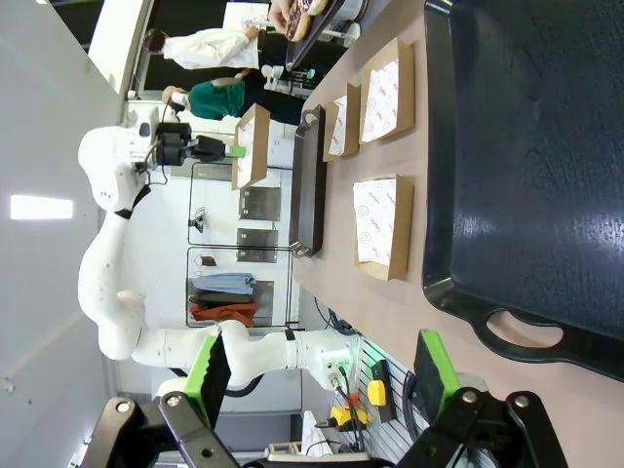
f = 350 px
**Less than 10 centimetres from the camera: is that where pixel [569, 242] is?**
Nope

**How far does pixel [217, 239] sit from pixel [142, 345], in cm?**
Somewhere around 339 centimetres.

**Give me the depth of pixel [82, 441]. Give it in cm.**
Around 254 centimetres.

